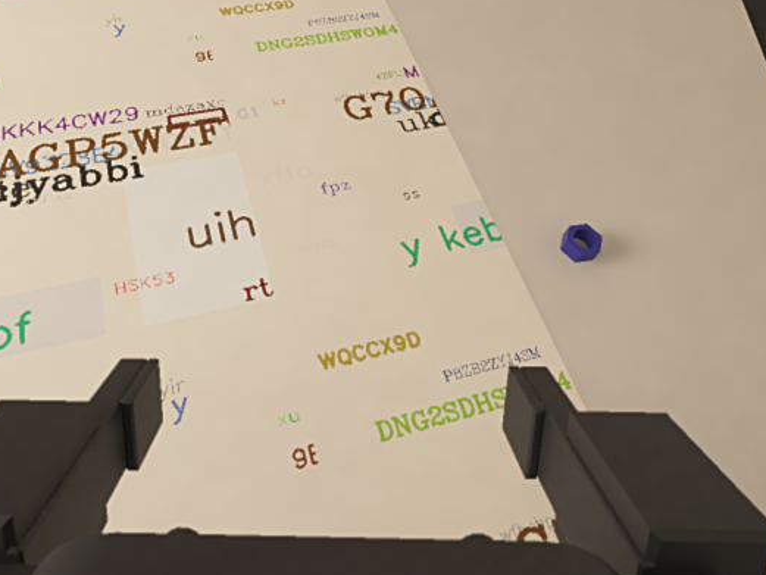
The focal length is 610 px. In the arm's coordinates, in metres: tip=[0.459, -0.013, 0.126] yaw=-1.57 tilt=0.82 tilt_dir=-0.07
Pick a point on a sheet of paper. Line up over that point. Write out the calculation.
Sheet of paper: at (218, 250)
Going straight down, the gripper lands at: (316, 458)
Error right in the image ≈ -0.038 m
Error up in the image ≈ 0.072 m
Image right, in the arm's axes = (cos(yaw), sin(yaw)) = (cos(-1.57), sin(-1.57)) = (0.001, -1.000)
Image up, in the arm's axes = (-sin(yaw), cos(yaw)) = (1.000, 0.001)
Move = error right × image right + error up × image up = -0.038 × (0.001, -1.000) + 0.072 × (1.000, 0.001) = (0.072, 0.038) m
Target = tip + move = (0.459, -0.013) + (0.072, 0.038) = (0.531, 0.025) m
Distance to move = √(0.072² + 0.038²) = 0.081 m
Lined up to begin with (within 0.02 m)? 0.081 ≥ 0.02, so no
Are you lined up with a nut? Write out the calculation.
Nut: at (585, 237)
Going straight down, the gripper lands at: (316, 458)
Error right in the image ≈ 0.102 m
Error up in the image ≈ 0.085 m
Image right, in the arm's axes = (cos(yaw), sin(yaw)) = (cos(-1.57), sin(-1.57)) = (0.001, -1.000)
Image up, in the arm's axes = (-sin(yaw), cos(yaw)) = (1.000, 0.001)
Move = error right × image right + error up × image up = 0.102 × (0.001, -1.000) + 0.085 × (1.000, 0.001) = (0.085, -0.102) m
Target = tip + move = (0.459, -0.013) + (0.085, -0.102) = (0.544, -0.115) m
Distance to move = √(0.085² + (-0.102)²) = 0.133 m
Lined up (within 0.02 m)? 0.133 ≥ 0.02, so no
